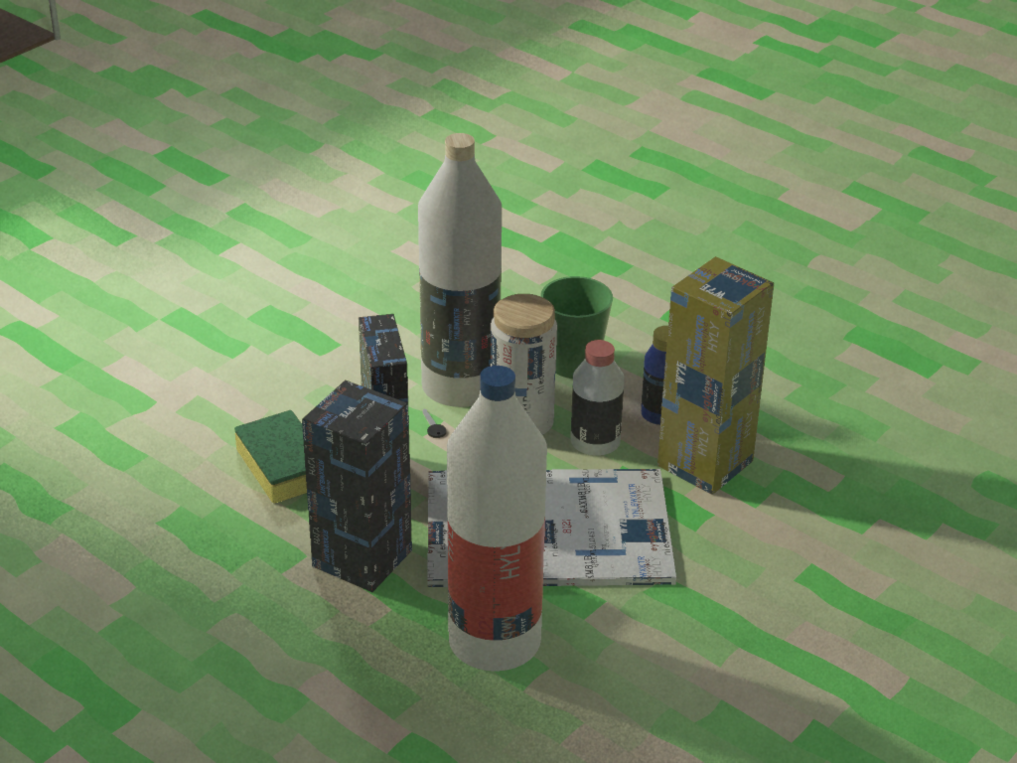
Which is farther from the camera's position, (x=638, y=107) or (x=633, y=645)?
(x=638, y=107)

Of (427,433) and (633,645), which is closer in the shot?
(633,645)

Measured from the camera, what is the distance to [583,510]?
1.90m

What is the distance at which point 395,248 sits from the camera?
230.5 cm

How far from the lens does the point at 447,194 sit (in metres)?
1.91

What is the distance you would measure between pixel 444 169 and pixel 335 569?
0.42 meters

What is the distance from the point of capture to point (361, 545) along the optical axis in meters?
1.78

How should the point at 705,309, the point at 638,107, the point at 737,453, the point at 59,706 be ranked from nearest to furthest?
the point at 59,706 < the point at 705,309 < the point at 737,453 < the point at 638,107

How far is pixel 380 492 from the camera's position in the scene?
1758 mm

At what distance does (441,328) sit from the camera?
1.99m

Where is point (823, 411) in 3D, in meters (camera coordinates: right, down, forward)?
(0.348, 0.033, 2.052)

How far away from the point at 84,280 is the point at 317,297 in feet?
0.93

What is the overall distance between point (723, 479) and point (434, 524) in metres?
0.31

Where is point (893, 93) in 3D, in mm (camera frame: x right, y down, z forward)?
(547, -409, 2642)

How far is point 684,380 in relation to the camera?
6.179ft

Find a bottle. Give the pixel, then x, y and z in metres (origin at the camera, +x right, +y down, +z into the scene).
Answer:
[458,274], at (-0.053, -0.112, 1.945)

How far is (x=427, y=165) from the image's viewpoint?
2.47m

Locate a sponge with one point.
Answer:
(274,454)

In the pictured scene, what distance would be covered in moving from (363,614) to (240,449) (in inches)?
10.83
